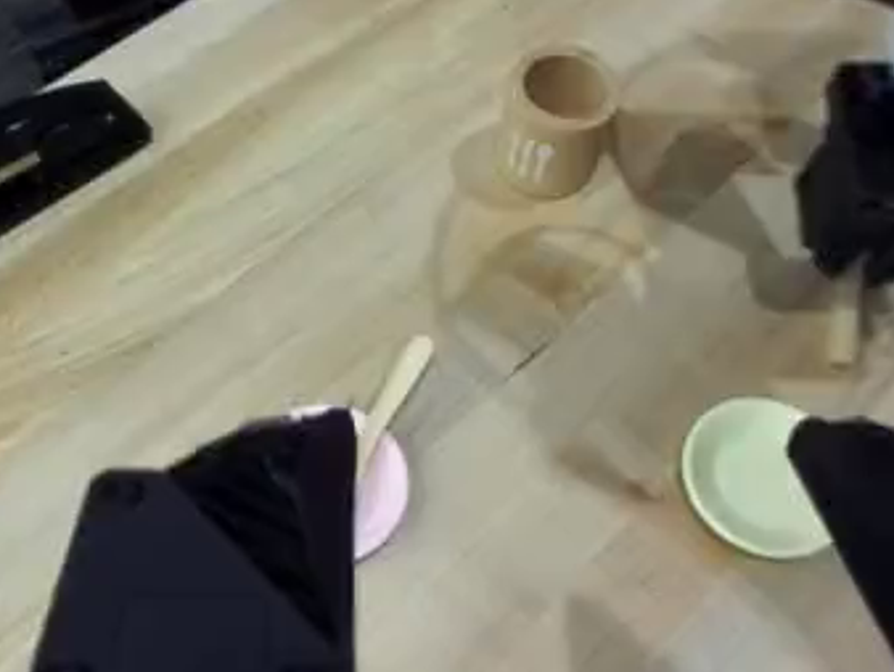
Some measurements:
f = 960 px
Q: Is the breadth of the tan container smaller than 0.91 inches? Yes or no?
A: no
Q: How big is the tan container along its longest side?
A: about 3.1 inches
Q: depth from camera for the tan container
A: about 20.3 inches
